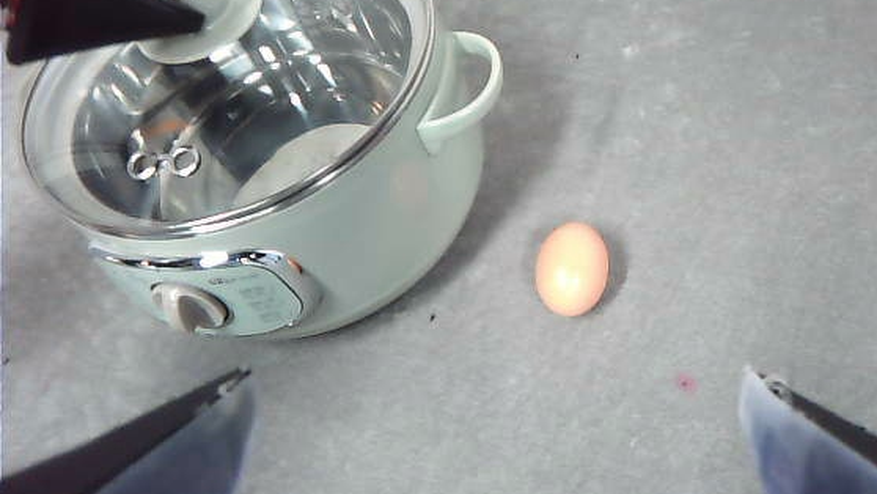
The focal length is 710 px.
**Question:** The round knob seen at (190, 309) or the egg seen at (571, 269): which is more compact in the real world?
**Answer:** the round knob

**Question:** Toward which side of the frame must the round knob seen at (190, 309) be moved to get to the egg seen at (571, 269)? Say left or right.
**Answer:** right

**Question:** For the egg seen at (571, 269), the stationary target, which direction must the lid seen at (179, 136) be moved horizontally in the image?
**Answer:** right

**Question:** If the pot seen at (263, 170) were picked up and set down at the egg seen at (571, 269), which way would it have moved across the image: left or right?
**Answer:** right

**Question:** What vertical direction in the picture is the egg seen at (571, 269) from the pot seen at (263, 170), up or down?
**Answer:** down

**Question:** With respect to the picture, does the egg seen at (571, 269) head down or up to reach the lid seen at (179, 136)?
**Answer:** up

